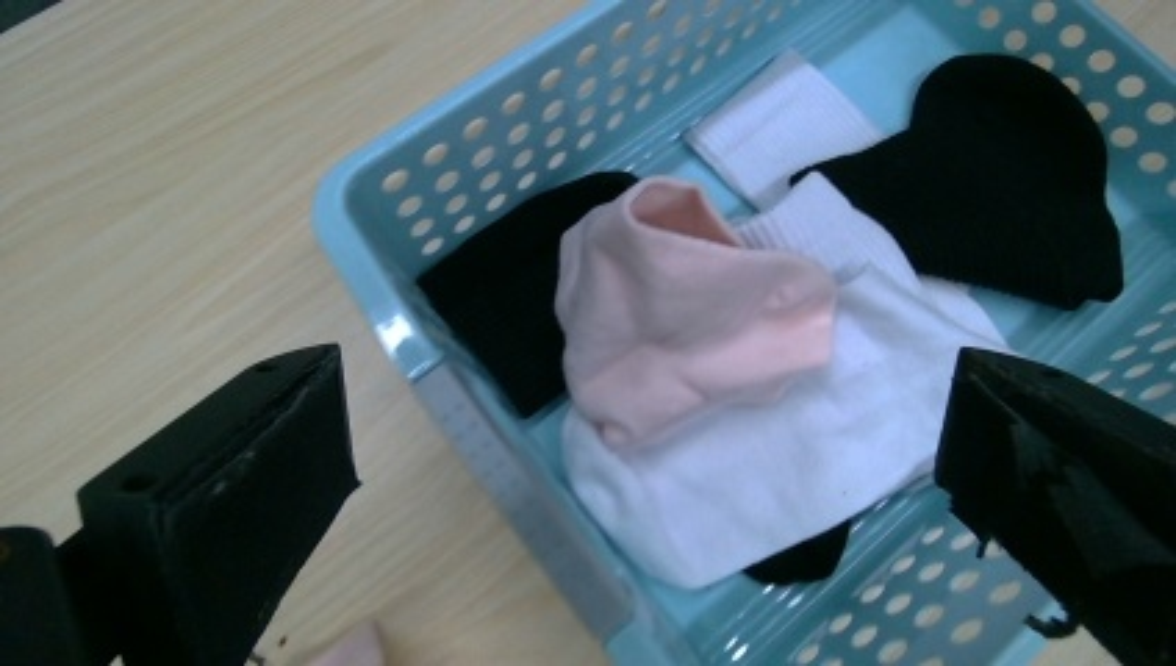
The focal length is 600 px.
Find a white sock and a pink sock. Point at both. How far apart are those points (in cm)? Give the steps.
White sock: at (775, 470), depth ≈ 21.8 cm
Pink sock: at (680, 314), depth ≈ 18.6 cm
Difference across the image ≈ 6.8 cm
Depth difference = 21.8 - 18.6 = 3.2 cm
Straight-line distance = sqrt(difference across the image^2 + depth difference^2) = sqrt(6.8^2 + 3.2^2) = 7.5 cm
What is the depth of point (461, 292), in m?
0.236
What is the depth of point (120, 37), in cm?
28.0
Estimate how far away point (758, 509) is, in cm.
21.7
